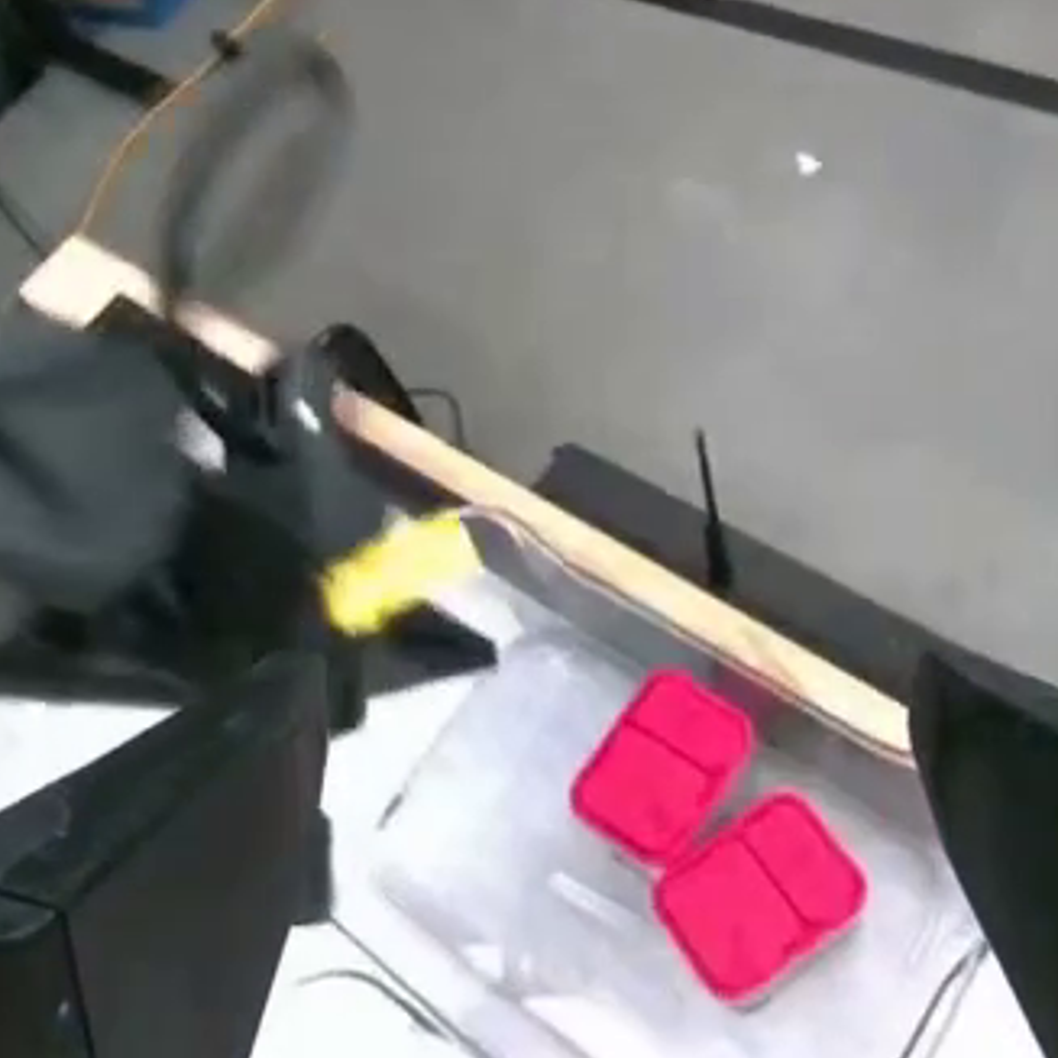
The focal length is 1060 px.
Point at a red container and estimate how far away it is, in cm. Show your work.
Position in the image: (658, 778)
Opposite edges: (612, 842), (715, 697)
Size in the image = √((715 - 612)² + (842 - 697)²) = 178 px
True size ≈ 6.6 cm
Distance = focal length × true size / size in the image = 1060 × 6.6 / 178 = 39.3 cm
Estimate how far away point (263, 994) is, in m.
0.09
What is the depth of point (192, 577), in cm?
28.4
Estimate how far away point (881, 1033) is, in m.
0.41
